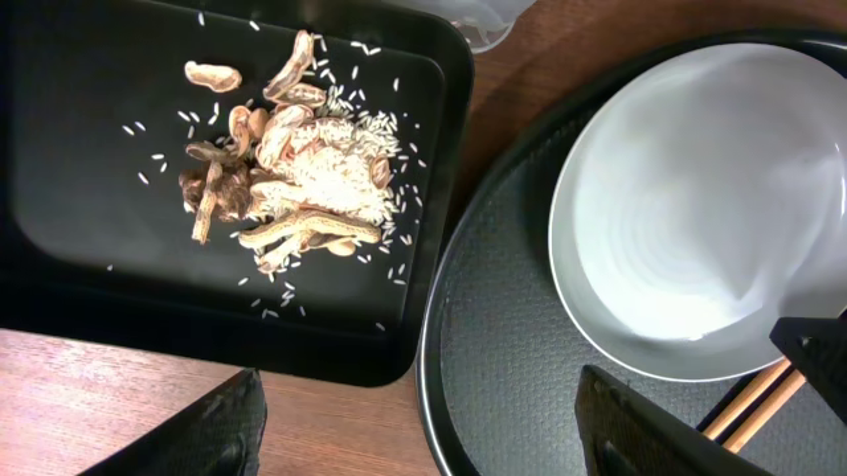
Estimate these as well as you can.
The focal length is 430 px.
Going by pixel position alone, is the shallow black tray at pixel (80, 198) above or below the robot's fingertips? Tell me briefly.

The shallow black tray at pixel (80, 198) appears above the robot's fingertips in the image.

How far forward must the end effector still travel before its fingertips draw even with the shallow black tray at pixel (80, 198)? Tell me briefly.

Roughly 15.8 centimetres.

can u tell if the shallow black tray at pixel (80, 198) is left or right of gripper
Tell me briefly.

My answer: left.

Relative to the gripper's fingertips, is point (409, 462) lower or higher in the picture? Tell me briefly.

Point (409, 462) is lower in the picture.

